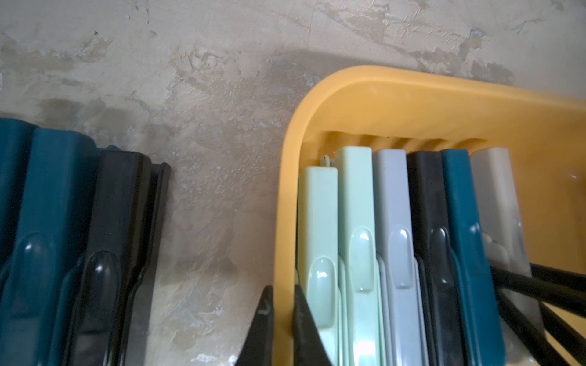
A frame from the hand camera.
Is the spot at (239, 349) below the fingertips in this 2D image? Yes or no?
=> yes
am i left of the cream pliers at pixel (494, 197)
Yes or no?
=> yes
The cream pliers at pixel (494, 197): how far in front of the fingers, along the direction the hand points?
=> 2.7 inches
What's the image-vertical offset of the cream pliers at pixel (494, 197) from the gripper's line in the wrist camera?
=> up: 0.3 inches
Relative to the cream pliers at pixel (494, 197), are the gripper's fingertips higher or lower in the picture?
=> lower
